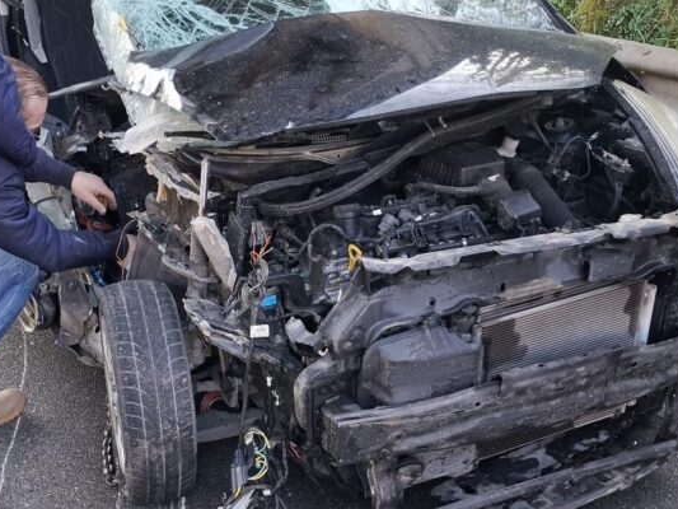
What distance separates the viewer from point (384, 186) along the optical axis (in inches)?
115

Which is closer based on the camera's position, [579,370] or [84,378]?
[579,370]

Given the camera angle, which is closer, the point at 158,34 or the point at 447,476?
the point at 447,476

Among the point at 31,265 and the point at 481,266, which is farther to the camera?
the point at 31,265

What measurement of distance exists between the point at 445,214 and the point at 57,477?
67.7 inches

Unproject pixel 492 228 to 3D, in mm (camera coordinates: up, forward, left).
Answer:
(87, 2740, -515)

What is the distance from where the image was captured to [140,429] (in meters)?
2.54

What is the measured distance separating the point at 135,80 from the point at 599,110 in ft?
5.72

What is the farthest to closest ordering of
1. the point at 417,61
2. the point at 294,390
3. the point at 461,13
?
the point at 461,13 → the point at 417,61 → the point at 294,390

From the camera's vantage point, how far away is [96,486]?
2.92 metres

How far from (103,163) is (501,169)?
75.4 inches

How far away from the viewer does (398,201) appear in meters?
2.73

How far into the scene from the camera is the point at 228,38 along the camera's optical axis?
301 centimetres

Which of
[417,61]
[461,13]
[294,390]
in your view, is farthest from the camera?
[461,13]

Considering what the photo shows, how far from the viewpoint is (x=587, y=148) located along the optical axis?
10.0 ft

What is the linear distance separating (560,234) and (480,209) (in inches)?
15.3

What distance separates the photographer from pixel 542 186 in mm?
2872

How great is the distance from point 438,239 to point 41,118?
1.57 metres

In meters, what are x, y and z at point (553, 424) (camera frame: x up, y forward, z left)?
(-0.52, 2.52, -0.66)

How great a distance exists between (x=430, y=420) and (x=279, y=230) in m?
0.81

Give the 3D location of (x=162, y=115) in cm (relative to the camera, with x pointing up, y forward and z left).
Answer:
(49, 285, 63)

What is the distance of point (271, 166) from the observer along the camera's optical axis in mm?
2634

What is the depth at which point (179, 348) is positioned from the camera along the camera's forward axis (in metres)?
2.65
